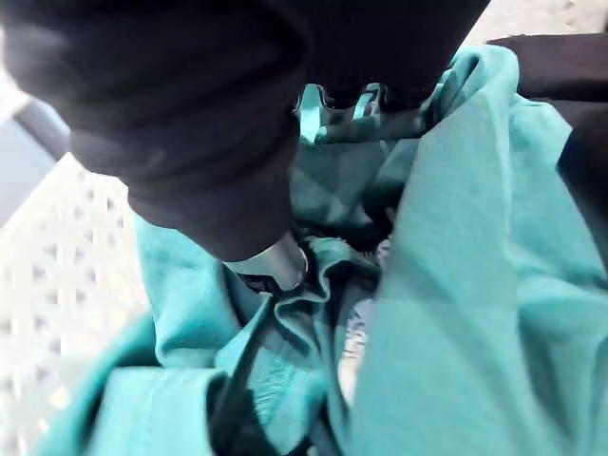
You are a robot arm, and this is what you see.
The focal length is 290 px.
<question>From this vantage point, how far off is the surface at (160, 386) in centimeters? Digits only.</question>
<answer>8.5</answer>
<question>Need depth of the surface at (206, 388) from the camera. (in centimeters) Digits only.</question>
<answer>8.0</answer>
<question>Tell me the distance from the viewpoint to the surface at (281, 343). (in centimeters) Digits only.</question>
<answer>9.4</answer>
<question>Which is nearer to the camera, would you say: the surface at (349, 249) or the surface at (142, 192)?</question>
<answer>surface at (142, 192)</answer>
<question>How far is the surface at (264, 438) from where the picture was taken in centimeters? Digits only.</question>
<answer>8.3</answer>
<question>Need depth of the surface at (251, 308) from the camera. (in centimeters) Digits only.</question>
<answer>10.3</answer>
